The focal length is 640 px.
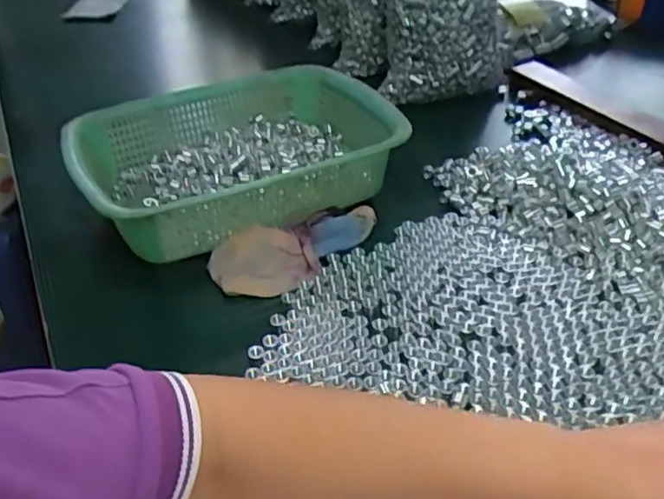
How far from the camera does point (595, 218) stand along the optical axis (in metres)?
0.571

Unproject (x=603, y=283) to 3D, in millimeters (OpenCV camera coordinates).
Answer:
(224, 28, 531)

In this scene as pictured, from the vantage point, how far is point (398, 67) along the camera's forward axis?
800mm

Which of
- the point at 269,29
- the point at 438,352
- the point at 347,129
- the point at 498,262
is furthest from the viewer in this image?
the point at 269,29

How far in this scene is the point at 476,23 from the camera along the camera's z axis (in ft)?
2.367

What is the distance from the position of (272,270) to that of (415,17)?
14.54 inches

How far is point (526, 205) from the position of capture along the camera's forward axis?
60.7 cm

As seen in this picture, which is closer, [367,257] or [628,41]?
[367,257]

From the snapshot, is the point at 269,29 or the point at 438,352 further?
the point at 269,29

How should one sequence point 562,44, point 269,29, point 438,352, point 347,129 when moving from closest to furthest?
point 438,352 → point 347,129 → point 562,44 → point 269,29

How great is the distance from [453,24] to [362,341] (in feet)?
1.352

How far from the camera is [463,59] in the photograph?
75.9 cm

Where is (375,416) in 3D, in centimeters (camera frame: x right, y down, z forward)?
(2.3, 8.7, 33.6)

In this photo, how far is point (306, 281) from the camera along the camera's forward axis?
1.812ft

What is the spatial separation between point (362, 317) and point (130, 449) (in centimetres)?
26.2

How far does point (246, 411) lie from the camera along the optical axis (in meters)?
0.325

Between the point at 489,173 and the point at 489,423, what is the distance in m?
0.360

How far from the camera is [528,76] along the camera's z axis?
80.7 cm

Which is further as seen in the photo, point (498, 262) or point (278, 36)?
point (278, 36)

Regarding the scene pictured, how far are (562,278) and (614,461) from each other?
228 mm

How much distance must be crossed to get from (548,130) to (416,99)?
0.558ft

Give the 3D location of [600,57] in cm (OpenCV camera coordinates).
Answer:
(38.9, -27.7, 93.4)

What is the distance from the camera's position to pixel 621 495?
326 mm
